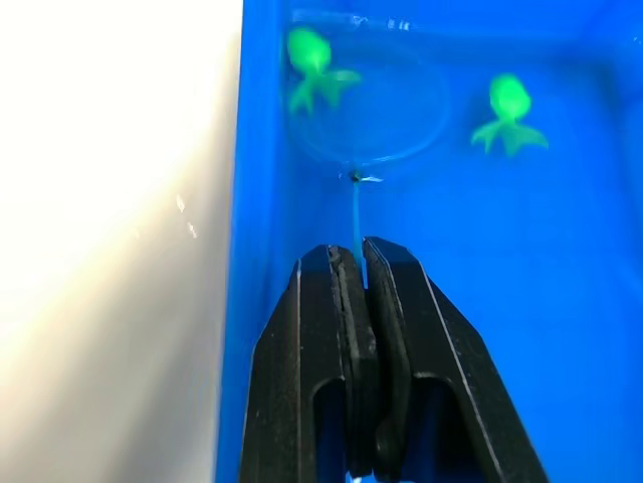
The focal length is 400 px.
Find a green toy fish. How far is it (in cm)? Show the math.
Location: (509, 98)
Edge pixels: (475, 131), (529, 109)
Span in pixels = √((529 - 475)² + (131 - 109)²) = 58 px
True span ≈ 2.4 cm
Depth = focal length × true span / span in pixels = 400 × 2.4 / 58 = 16.6 cm
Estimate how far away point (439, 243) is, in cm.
16.1
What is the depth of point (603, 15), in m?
0.168
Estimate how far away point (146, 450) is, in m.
0.147
